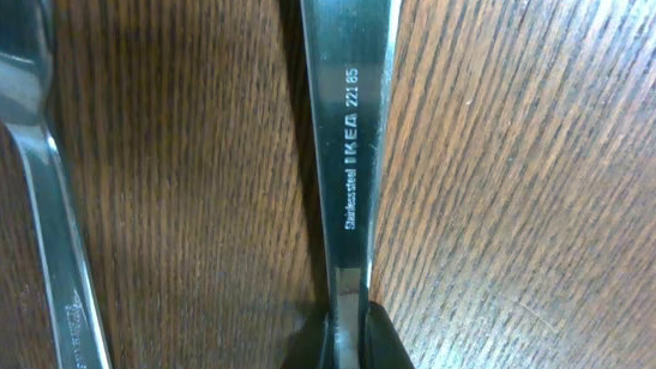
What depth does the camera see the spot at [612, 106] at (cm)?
7.1

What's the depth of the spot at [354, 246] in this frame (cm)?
8.4

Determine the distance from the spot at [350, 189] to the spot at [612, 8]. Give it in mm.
56

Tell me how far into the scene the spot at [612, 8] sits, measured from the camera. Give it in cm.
6.4

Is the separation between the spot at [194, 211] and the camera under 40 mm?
no

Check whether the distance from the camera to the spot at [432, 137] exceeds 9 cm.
no

